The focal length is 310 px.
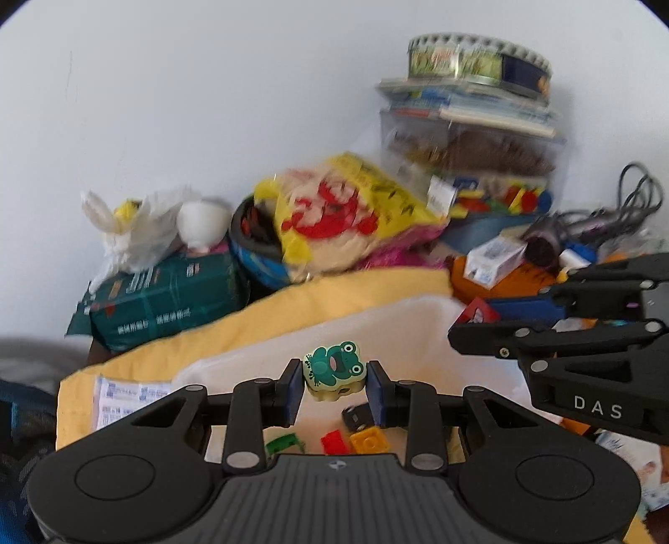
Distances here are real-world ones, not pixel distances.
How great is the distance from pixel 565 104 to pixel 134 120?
0.789 m

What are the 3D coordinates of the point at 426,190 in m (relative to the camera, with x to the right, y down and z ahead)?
(0.144, -0.170, 0.456)

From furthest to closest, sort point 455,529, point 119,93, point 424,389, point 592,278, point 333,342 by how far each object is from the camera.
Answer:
point 119,93 → point 333,342 → point 592,278 → point 424,389 → point 455,529

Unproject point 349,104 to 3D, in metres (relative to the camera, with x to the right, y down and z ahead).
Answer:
(0.029, -0.379, 0.527)

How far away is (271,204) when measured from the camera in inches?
19.07

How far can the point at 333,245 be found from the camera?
40.8 cm

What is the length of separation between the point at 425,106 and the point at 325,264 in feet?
0.910

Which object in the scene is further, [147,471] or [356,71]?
[356,71]

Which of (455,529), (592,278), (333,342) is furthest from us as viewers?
(333,342)

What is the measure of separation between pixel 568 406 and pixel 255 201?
1.725 feet

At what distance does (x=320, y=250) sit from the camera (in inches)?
15.99

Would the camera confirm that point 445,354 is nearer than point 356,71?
Yes

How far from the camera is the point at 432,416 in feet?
0.256

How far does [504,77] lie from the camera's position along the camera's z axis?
294 millimetres

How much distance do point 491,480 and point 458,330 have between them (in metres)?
0.096

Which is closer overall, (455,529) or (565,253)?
(455,529)

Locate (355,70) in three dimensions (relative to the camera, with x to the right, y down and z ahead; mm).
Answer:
(40, -440, 488)

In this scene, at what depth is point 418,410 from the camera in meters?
0.083

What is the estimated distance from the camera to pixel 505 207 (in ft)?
1.527

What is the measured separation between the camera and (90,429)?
10.14 inches

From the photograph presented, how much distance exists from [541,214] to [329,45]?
503mm

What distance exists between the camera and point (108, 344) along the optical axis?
40.6cm

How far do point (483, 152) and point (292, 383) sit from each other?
0.490m
